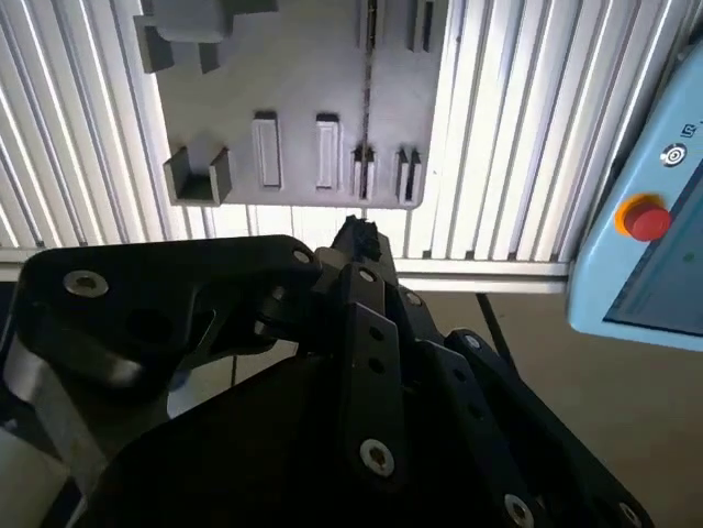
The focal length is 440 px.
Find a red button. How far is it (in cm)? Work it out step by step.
Location: (648, 220)
Edges: (633, 207), (662, 236)
Size in the image = sqrt((662 - 633)^2 + (236 - 207)^2) = 41 px
Real size: about 3.1 cm
Depth = focal length * real size / size in the image = 440 * 3.1 / 41 = 33.3 cm
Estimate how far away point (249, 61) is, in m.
0.31
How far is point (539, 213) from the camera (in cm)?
37.7
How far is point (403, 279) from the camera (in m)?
0.42
